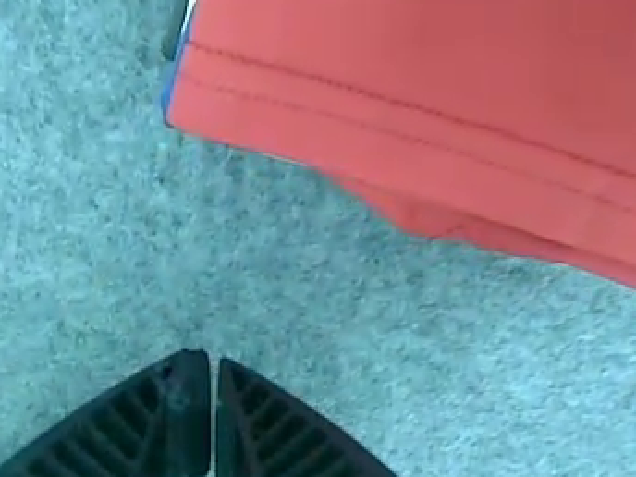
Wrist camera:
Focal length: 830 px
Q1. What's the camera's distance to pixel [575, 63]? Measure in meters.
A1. 0.171

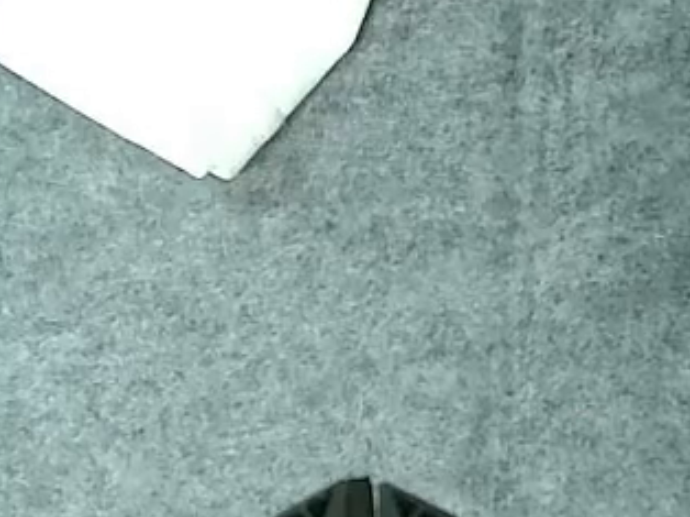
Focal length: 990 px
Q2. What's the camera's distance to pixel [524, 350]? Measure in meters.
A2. 0.233

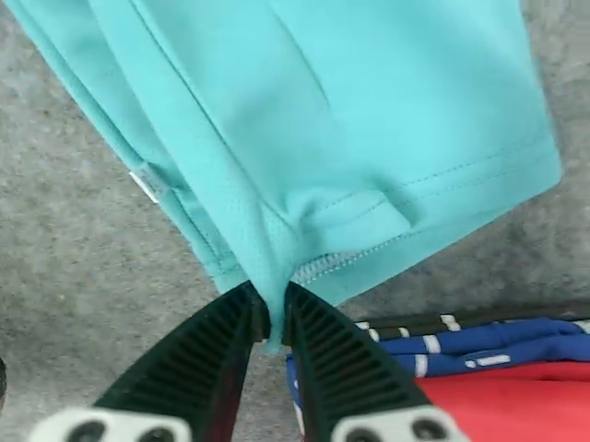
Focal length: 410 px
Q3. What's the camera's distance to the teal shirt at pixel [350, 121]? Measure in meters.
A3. 0.156

